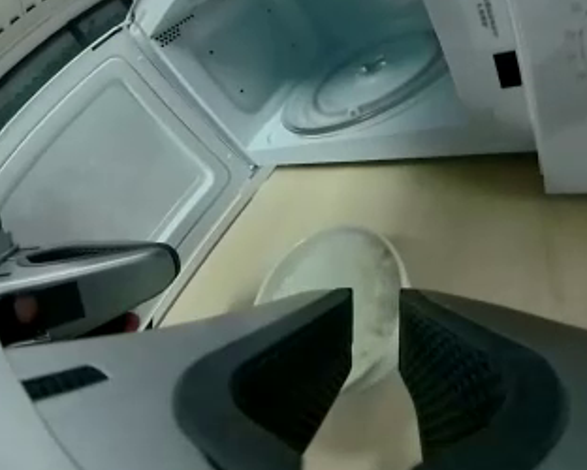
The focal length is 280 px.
(1) Depth estimate for the point at (281, 314), please. Report lengths in mm. Tell me briefly.
Solution: Close to 97 millimetres.
(2) What is the depth value of the point at (540, 175)? Report lengths in mm. Tell me briefly.
Solution: Depth: 146 millimetres.
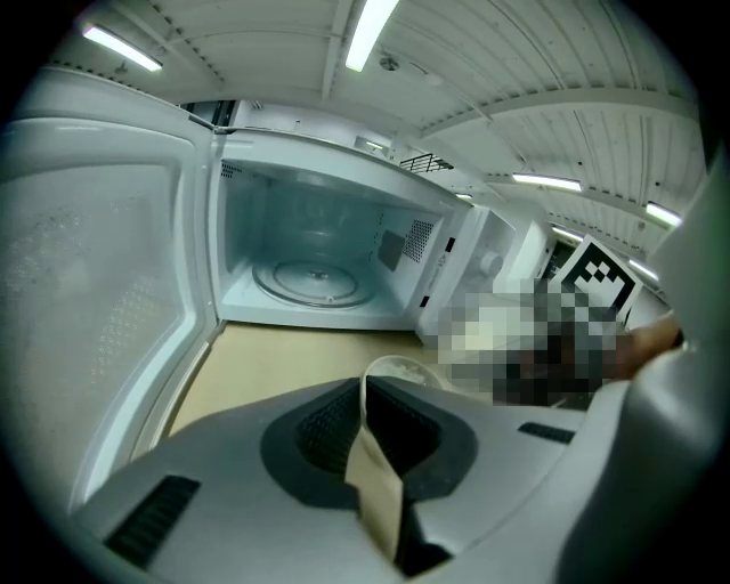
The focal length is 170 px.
(3) Depth estimate for the point at (348, 343), please. Report lengths in mm. Tell me briefly.
Solution: Close to 274 millimetres.
(4) What is the depth value of the point at (445, 257)? Report lengths in mm. Tell me briefly.
Solution: Depth: 256 millimetres.
